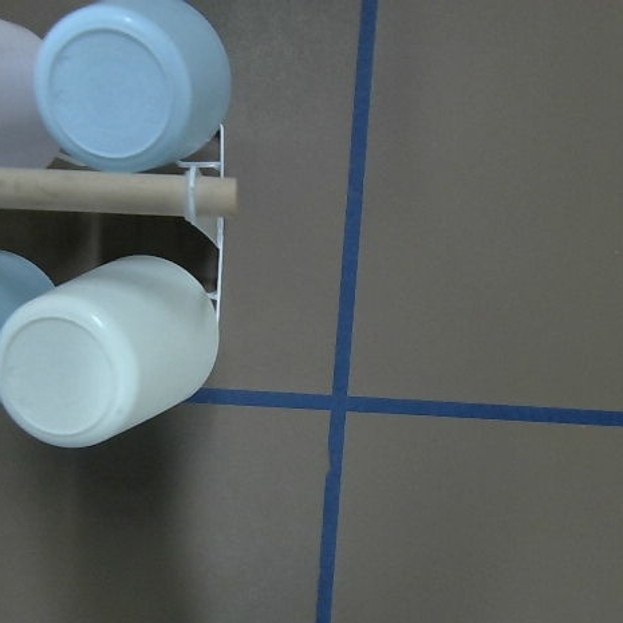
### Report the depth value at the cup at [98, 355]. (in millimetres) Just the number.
223

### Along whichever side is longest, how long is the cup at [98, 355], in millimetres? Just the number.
98

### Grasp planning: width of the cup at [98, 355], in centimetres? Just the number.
6.0

